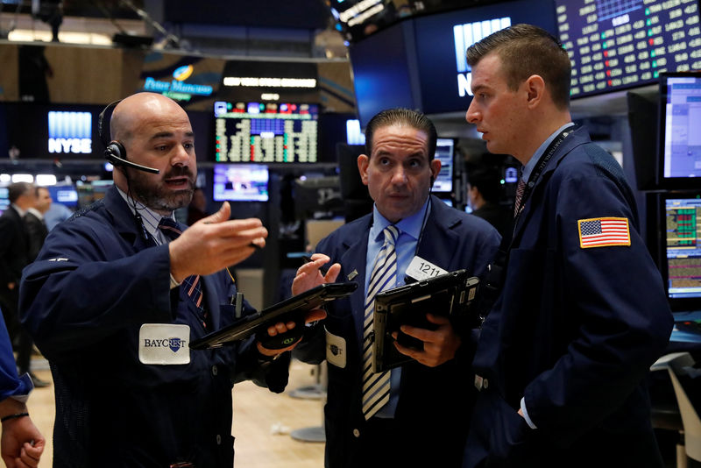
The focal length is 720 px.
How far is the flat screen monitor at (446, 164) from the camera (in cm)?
469.5
